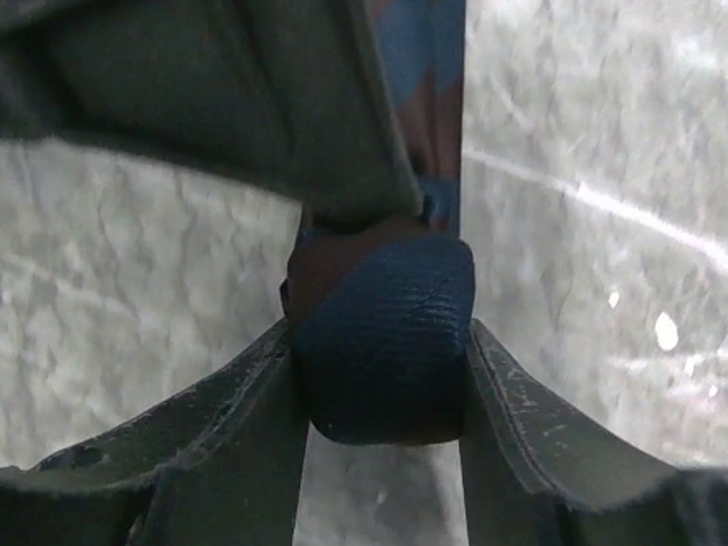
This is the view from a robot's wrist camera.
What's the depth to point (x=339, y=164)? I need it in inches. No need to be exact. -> 6
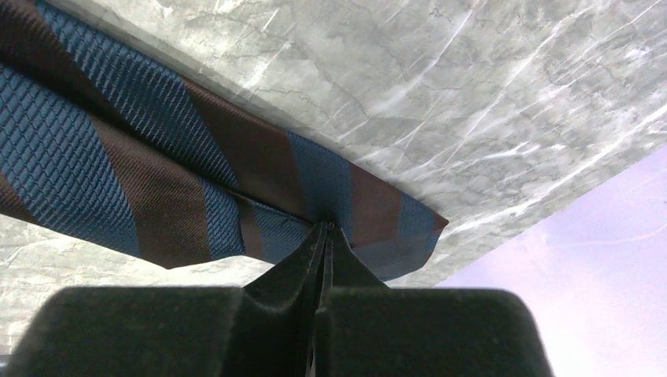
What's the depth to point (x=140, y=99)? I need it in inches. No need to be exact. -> 3
